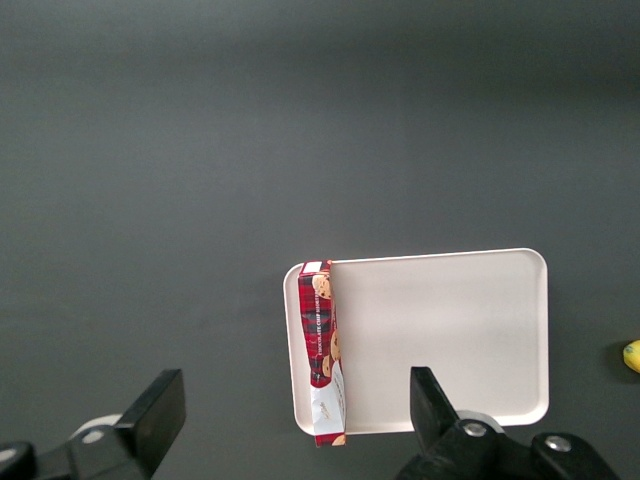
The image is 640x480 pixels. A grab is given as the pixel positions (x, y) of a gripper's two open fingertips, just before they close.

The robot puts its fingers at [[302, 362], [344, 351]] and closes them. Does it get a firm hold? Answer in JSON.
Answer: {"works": true}

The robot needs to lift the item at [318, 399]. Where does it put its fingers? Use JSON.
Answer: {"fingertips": [[303, 358], [343, 355]]}

